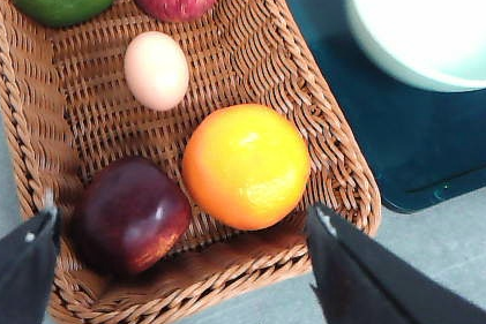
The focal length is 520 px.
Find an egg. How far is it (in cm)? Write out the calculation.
Pixel: (155, 63)
Endpoints: (156, 31), (156, 110)
Apparent size = 110 - 31 = 79 px
Real size ≈ 5.6 cm
Distance = focal length × real size / apparent size = 520 × 5.6 / 79 = 36.9 cm
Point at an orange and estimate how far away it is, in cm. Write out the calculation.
Pixel: (247, 159)
Endpoints: (194, 131), (299, 198)
Apparent size = √((299 - 194)² + (198 - 131)²) = 125 px
Real size ≈ 7.3 cm
Distance = focal length × real size / apparent size = 520 × 7.3 / 125 = 30.4 cm
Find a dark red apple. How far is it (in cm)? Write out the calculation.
Pixel: (132, 213)
Endpoints: (88, 263), (165, 174)
Apparent size = √((165 - 88)² + (263 - 174)²) = 118 px
Real size ≈ 6.5 cm
Distance = focal length × real size / apparent size = 520 × 6.5 / 118 = 28.6 cm
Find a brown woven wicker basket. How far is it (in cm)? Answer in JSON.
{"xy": [73, 115], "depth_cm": 36.8}
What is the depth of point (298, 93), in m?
0.343
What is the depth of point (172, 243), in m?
0.296
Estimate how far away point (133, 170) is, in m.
0.296
